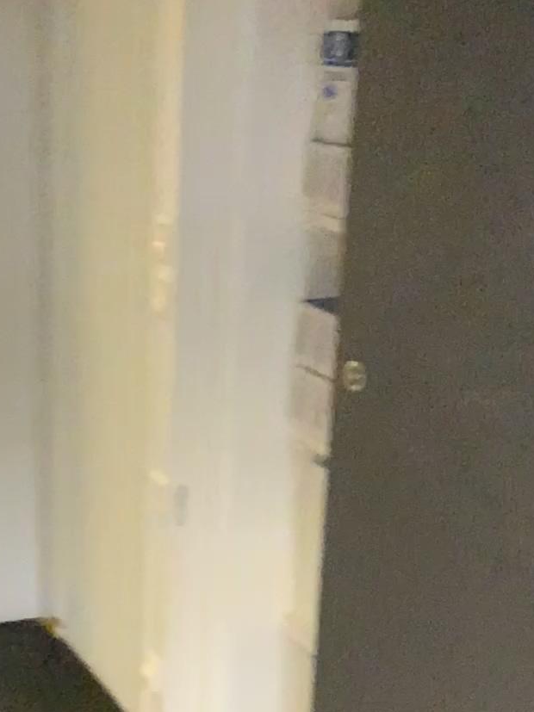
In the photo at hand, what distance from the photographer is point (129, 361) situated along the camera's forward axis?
3005 mm

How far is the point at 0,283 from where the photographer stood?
11.4ft

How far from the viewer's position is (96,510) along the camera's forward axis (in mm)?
3252

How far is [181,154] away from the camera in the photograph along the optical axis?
248cm

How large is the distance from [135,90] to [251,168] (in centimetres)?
53

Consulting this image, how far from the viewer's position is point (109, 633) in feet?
10.6

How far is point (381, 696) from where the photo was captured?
7.21 ft

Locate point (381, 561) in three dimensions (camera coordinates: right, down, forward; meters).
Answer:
(0.18, 0.33, 2.18)

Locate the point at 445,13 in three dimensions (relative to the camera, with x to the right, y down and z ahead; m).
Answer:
(0.24, -0.46, 1.94)

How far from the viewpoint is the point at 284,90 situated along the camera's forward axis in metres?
2.46

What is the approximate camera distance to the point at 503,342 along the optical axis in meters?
1.86

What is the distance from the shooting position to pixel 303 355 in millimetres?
2581

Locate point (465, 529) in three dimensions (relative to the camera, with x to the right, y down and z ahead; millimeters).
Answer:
(282, 247, 1958)
